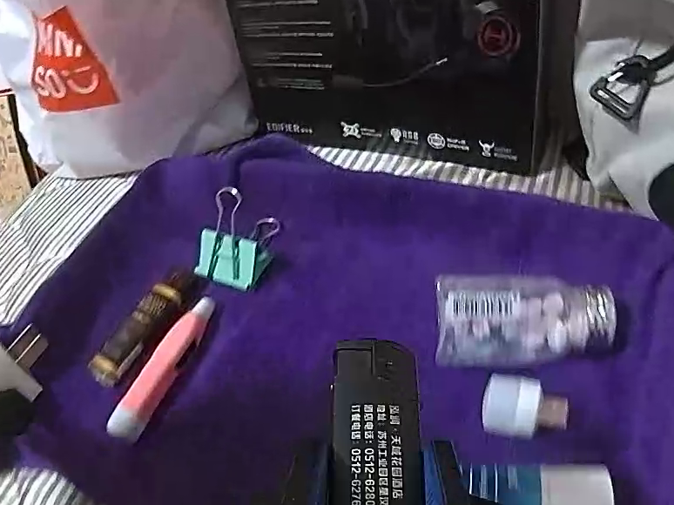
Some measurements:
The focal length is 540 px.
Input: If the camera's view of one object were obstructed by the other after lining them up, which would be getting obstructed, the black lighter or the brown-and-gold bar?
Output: The brown-and-gold bar
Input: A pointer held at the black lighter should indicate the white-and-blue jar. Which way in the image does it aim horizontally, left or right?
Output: Right
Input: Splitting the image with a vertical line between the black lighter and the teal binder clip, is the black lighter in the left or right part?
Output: Right
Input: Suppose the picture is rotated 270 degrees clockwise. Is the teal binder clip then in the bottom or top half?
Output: Bottom
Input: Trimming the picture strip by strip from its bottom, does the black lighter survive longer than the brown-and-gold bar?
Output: No
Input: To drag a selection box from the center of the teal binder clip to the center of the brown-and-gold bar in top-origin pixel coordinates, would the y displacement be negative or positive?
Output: Positive
